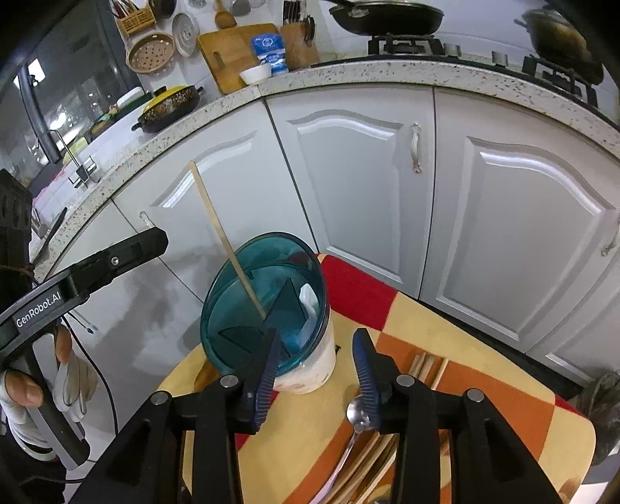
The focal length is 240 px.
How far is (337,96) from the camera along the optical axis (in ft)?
1.303

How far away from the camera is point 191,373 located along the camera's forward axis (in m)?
0.302

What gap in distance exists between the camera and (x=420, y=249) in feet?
1.944

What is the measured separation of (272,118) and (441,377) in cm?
71.0

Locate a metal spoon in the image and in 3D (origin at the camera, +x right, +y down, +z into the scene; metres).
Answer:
(359, 415), at (0.047, 0.140, 0.206)

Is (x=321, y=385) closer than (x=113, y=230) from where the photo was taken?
Yes

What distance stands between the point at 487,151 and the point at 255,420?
466 millimetres

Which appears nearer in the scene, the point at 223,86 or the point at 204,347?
the point at 204,347

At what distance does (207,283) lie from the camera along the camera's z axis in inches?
25.81

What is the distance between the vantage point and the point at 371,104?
0.369 metres

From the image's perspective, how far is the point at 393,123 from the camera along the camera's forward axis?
1.231 ft

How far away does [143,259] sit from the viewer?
4.83 inches

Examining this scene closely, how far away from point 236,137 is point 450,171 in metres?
0.513

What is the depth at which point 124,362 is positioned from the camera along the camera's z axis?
510mm

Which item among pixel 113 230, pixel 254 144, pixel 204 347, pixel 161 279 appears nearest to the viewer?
pixel 204 347

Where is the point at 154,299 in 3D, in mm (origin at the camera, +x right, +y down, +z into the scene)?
(-421, 66, 536)

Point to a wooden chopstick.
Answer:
(225, 237)

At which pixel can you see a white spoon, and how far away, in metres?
(310,301), 0.169 metres

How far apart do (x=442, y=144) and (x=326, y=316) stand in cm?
39.4

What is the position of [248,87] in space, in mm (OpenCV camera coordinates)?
(-160, -474, 450)

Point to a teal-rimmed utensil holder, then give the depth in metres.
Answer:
(267,306), 0.228 metres
